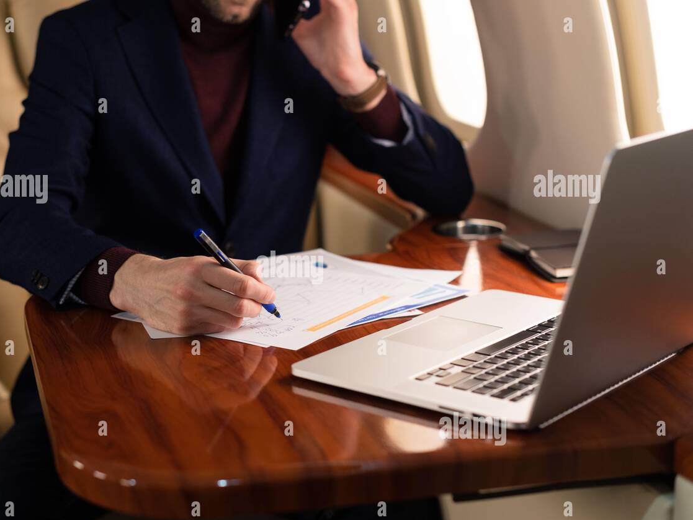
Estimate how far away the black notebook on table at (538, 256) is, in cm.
107.1
